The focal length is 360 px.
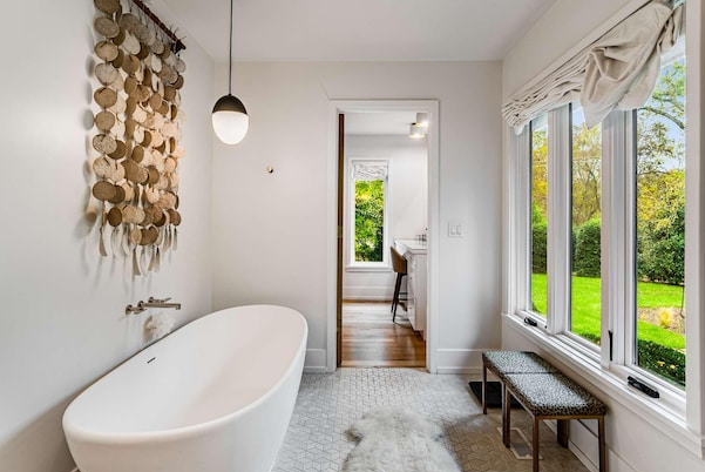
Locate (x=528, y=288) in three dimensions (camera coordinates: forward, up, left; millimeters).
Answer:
(2655, -386, -1305)

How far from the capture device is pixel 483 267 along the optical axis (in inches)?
114

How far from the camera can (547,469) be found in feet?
5.79

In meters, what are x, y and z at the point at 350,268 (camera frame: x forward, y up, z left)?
(5.47, -0.49, 0.03)

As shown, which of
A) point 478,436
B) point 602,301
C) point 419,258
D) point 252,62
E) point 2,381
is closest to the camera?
point 2,381

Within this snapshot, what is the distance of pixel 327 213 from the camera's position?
291cm

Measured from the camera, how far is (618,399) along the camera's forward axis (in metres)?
1.57

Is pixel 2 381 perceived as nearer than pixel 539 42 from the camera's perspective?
Yes

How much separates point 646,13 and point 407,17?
1.28 metres

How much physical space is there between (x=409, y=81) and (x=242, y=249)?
6.31ft

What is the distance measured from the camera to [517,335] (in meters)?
2.60

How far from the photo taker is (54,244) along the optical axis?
1.43 meters

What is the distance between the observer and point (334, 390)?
102 inches

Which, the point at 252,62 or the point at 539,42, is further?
the point at 252,62

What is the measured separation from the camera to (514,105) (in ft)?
8.40

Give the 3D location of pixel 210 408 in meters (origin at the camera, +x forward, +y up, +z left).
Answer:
(2.09, -0.99, 0.82)

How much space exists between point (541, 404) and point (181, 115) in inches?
99.8

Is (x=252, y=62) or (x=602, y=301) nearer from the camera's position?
(x=602, y=301)

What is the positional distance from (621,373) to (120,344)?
2397 millimetres

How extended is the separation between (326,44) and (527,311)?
2.44m

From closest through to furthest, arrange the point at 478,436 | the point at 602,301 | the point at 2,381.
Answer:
the point at 2,381, the point at 602,301, the point at 478,436

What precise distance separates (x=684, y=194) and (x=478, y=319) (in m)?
1.81

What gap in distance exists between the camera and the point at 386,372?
2898 millimetres
